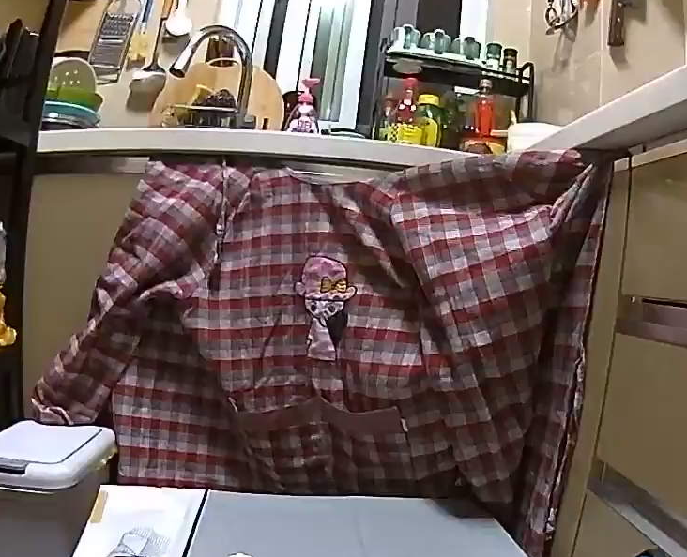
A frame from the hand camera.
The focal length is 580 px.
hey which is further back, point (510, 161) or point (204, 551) point (510, 161)
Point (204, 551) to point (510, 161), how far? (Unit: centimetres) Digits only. 57.9
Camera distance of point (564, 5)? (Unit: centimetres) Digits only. 124.1
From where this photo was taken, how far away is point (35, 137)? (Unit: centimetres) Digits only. 87.5
